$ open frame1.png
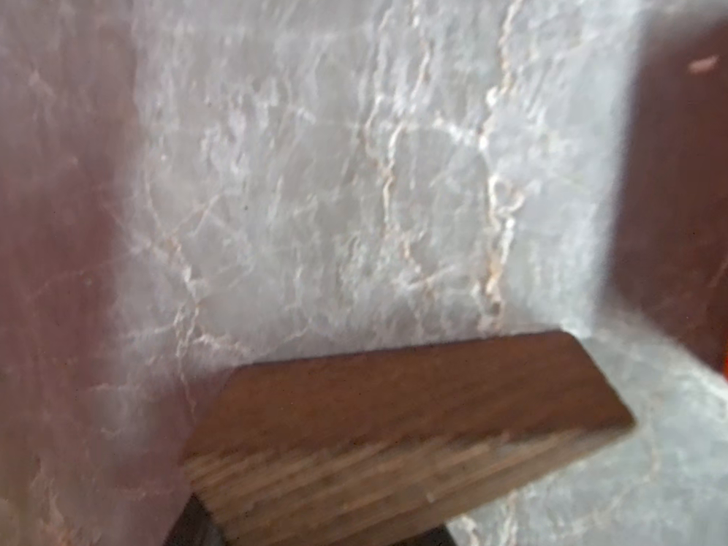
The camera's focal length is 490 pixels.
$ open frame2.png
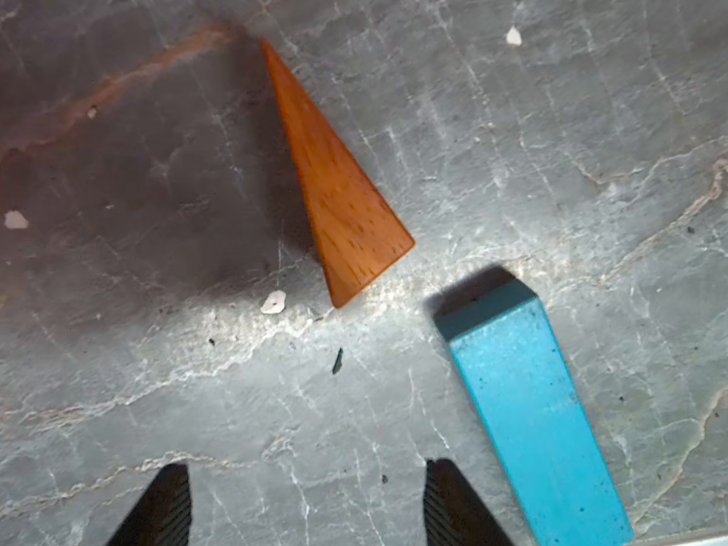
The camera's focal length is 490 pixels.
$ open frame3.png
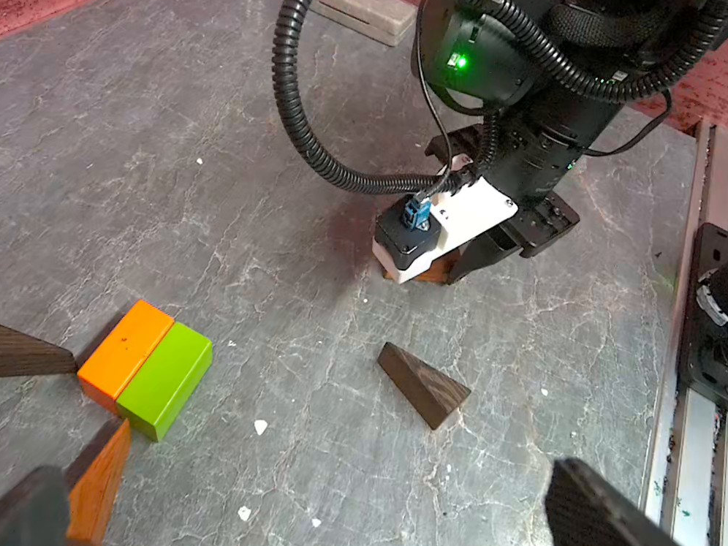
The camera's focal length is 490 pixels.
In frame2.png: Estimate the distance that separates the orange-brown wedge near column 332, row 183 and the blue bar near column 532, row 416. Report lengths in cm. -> 9.6 centimeters
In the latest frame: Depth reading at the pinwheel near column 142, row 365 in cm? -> 30.9 centimeters
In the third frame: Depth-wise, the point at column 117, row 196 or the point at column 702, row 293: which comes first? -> the point at column 117, row 196
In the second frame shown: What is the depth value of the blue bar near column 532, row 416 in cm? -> 16.3 centimeters
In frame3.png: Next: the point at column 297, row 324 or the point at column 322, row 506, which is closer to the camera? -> the point at column 322, row 506
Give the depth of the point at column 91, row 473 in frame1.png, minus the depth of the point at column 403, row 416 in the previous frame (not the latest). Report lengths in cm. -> -5.8 centimeters
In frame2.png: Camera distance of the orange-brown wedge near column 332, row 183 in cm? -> 11.6 centimeters
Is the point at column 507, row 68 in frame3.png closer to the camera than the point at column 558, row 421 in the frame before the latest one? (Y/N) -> N
